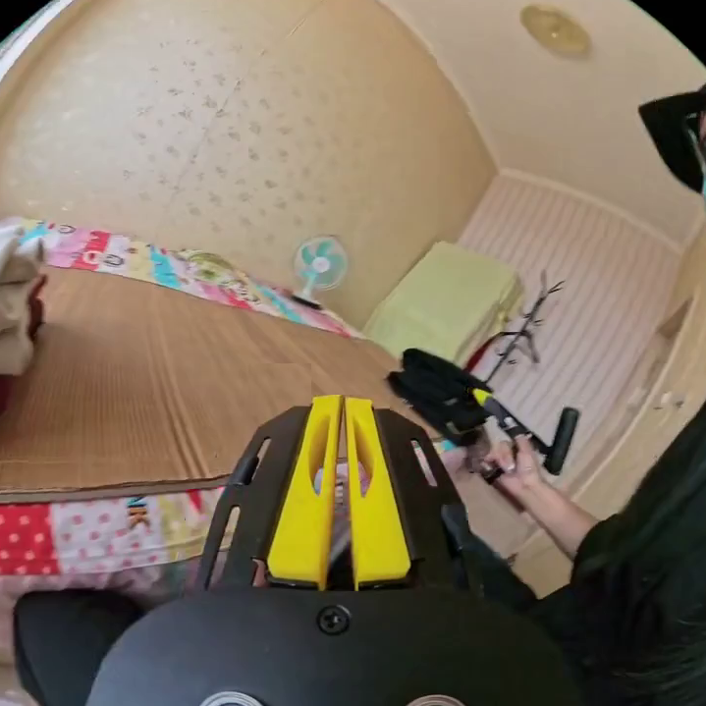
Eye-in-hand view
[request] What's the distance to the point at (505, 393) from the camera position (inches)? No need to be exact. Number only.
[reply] 91
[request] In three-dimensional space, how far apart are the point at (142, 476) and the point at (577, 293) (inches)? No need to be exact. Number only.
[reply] 118
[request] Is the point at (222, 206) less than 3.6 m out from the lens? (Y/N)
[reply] Y
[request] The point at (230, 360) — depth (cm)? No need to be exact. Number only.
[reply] 61
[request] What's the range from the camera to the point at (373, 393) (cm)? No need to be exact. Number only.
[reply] 92
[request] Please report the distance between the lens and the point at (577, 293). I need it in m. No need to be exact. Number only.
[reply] 2.04
